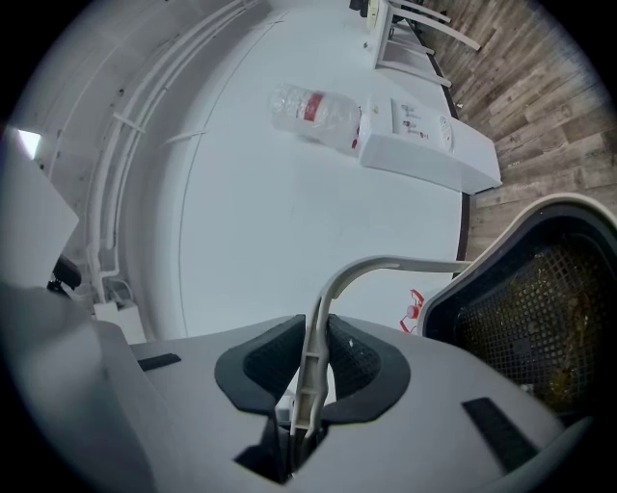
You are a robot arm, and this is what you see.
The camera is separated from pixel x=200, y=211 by 0.509 meters.
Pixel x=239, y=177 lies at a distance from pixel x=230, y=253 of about 0.283 meters.
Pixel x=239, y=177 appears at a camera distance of 0.486 meters.
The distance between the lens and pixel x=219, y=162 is 0.505 meters.
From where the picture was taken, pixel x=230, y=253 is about 0.480 meters away.
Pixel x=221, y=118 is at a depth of 0.521 meters.
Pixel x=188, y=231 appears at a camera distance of 0.517 meters.
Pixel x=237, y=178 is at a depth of 0.487 meters.
